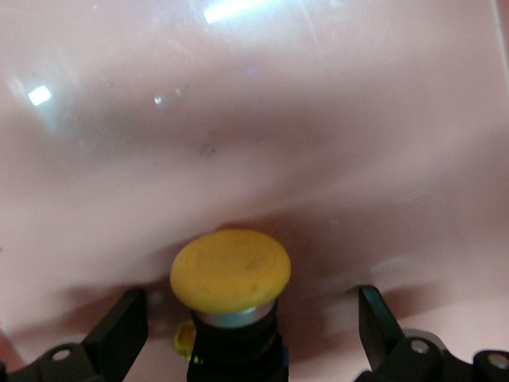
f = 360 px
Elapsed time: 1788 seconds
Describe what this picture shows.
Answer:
A part with a yellow mushroom-shaped top sits between dark gripper jaws, over a shiny pinkish surface with bright light reflections.
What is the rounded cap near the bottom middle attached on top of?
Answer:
A black ridged body
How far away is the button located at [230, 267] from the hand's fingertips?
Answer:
4.5 centimetres.
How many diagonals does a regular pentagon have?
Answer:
A regular pentagon has five diagonals.
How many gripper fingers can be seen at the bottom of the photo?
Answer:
There are two gripper fingers.
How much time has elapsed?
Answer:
The elapsed time is 1788 seconds.
